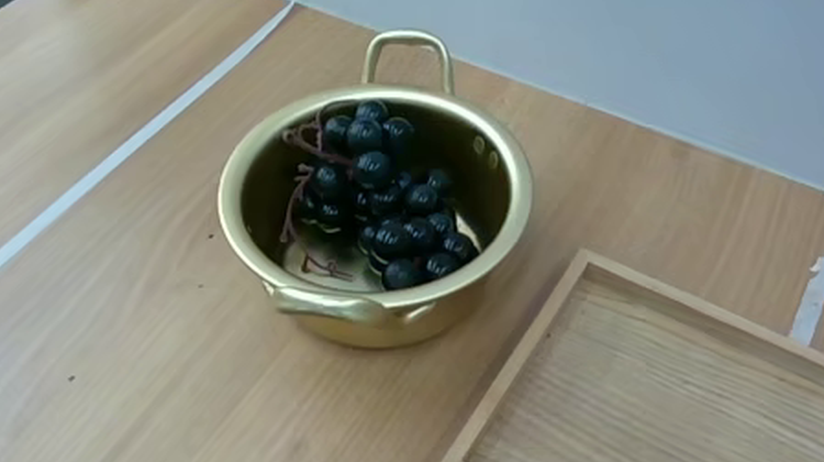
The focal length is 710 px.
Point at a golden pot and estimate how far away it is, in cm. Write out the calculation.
Position in the image: (467, 142)
Endpoints: (303, 99), (464, 316)
Size in pixels = sqrt((464 - 303)^2 + (316 - 99)^2) = 270 px
Physical size: about 16.0 cm
Depth = focal length * physical size / size in pixels = 710 * 16.0 / 270 = 42.1 cm
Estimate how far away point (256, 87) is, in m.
0.53
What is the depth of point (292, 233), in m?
0.43
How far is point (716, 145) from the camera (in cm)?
48.5
